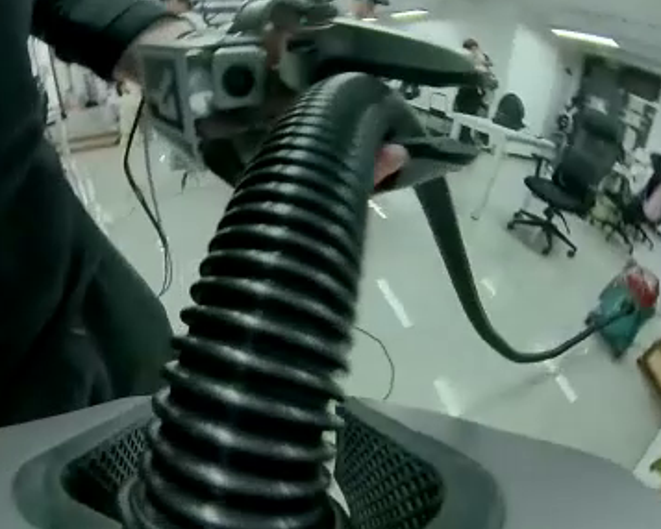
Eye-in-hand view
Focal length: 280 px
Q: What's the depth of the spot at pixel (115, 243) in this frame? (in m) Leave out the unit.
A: 1.39
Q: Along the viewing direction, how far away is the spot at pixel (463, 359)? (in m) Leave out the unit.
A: 1.25
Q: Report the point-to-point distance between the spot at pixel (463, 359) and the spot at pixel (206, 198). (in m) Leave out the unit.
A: 1.98
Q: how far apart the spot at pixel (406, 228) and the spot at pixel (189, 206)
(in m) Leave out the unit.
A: 1.61
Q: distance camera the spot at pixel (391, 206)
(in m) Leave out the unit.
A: 2.38
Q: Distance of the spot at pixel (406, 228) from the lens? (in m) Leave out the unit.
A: 2.11
